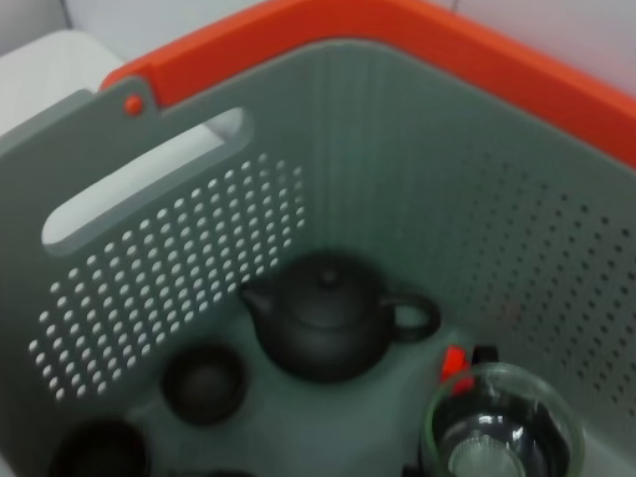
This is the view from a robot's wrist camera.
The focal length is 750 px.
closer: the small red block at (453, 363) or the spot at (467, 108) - the spot at (467, 108)
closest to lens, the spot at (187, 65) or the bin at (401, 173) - the spot at (187, 65)
